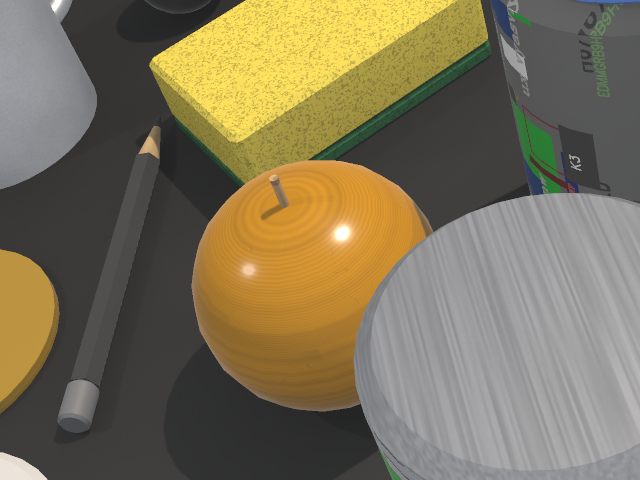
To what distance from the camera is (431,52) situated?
0.419 metres

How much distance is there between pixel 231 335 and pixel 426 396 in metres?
0.129

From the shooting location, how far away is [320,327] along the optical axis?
300mm

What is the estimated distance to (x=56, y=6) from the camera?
0.498 m

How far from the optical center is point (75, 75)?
46.9cm

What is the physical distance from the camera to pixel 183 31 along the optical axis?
0.506 metres

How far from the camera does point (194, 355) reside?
37.5 centimetres

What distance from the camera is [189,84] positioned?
16.49 inches

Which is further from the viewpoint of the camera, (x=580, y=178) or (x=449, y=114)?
(x=449, y=114)

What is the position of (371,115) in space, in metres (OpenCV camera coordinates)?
(0.019, -0.045, 0.418)

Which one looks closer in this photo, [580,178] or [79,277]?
[580,178]

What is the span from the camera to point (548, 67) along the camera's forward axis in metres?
0.284

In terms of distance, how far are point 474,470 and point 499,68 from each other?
0.275 meters

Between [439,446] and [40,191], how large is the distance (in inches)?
12.14

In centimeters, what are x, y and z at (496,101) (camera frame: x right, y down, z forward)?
(6.4, -5.0, 41.8)

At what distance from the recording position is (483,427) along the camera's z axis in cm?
18.1

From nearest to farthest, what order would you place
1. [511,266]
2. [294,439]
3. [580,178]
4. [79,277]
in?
[511,266]
[580,178]
[294,439]
[79,277]

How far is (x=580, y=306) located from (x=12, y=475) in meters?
0.110

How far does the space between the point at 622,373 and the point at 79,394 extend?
0.222 metres

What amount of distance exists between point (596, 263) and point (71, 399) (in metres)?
0.212

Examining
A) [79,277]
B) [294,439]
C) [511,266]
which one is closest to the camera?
[511,266]

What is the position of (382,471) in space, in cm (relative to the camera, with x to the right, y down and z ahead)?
(1.8, 6.5, 32.6)

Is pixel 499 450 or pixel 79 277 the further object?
pixel 79 277
